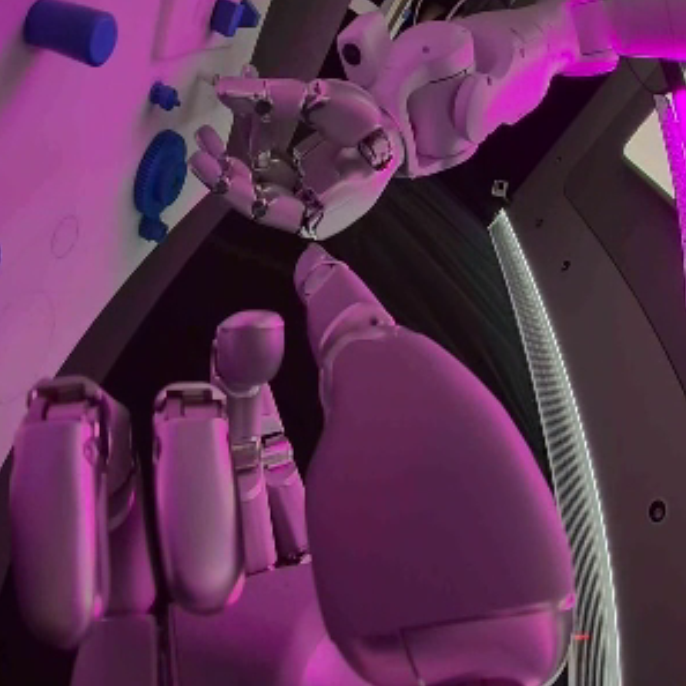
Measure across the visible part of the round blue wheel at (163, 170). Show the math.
Actual size ≈ 6.0 cm
Edge pixels: (143, 212), (181, 136)
Apparent size = √((181 - 143)² + (212 - 136)²) = 85 px
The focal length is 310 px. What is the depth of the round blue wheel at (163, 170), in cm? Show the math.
Depth = focal length × actual size / apparent size = 310 × 6.0 / 85 = 21.9 cm
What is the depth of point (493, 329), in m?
1.716
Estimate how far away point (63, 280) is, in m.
0.162
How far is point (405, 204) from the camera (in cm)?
164.9
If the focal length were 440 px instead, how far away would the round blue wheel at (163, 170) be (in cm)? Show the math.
Depth = focal length × actual size / apparent size = 440 × 6.0 / 85 = 31.1 cm
